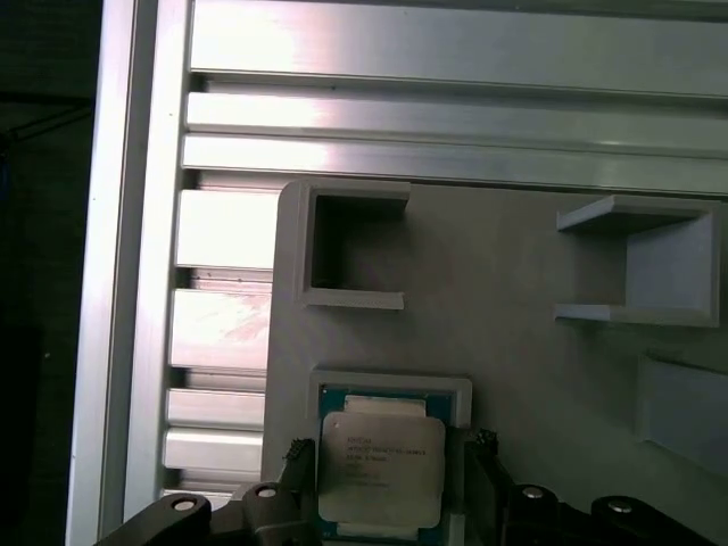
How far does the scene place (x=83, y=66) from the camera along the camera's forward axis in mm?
1051

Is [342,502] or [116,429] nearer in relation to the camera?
[342,502]

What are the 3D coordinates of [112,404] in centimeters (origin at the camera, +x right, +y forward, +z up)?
(-10.0, 17.8, -5.0)

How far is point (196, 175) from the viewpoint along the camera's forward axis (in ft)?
0.604

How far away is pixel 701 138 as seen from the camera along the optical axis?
179 millimetres

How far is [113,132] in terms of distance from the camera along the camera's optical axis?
18.1 cm

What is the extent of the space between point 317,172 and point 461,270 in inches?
2.70

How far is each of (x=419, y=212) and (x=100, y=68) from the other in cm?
14.2

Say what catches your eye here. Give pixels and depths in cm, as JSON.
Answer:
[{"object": "cpu", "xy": [382, 466], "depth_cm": 15.2}]

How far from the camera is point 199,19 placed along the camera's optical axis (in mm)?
183

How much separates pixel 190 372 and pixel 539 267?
14.3cm

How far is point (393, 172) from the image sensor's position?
180 millimetres

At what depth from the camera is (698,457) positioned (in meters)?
0.141

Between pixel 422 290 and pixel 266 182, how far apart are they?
0.076 metres

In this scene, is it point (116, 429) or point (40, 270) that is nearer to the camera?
point (116, 429)

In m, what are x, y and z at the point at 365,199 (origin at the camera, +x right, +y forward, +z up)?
(0.001, 0.140, 0.025)

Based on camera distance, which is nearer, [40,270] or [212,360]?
[212,360]

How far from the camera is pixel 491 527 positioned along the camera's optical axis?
0.119 meters
